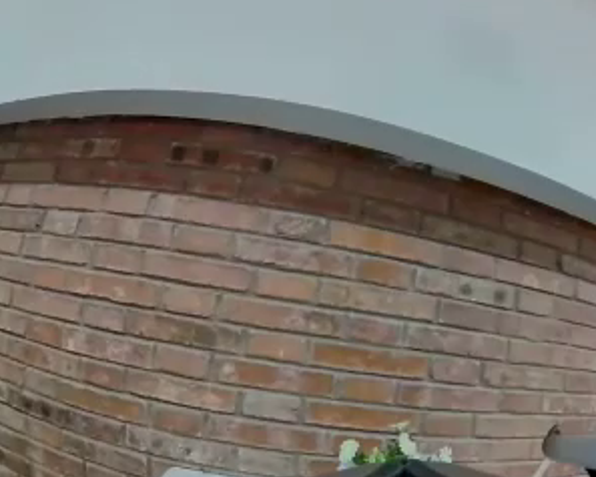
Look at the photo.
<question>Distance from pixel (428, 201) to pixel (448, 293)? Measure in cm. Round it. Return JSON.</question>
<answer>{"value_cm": 20}</answer>
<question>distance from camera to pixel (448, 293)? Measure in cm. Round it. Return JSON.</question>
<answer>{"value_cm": 54}</answer>
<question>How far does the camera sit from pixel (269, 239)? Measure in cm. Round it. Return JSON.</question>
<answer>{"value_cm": 60}</answer>
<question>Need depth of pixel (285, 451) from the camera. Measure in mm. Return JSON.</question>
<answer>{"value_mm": 501}</answer>
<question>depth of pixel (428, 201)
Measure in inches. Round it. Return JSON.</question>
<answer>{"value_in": 23}</answer>
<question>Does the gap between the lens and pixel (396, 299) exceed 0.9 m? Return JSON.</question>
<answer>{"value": false}</answer>
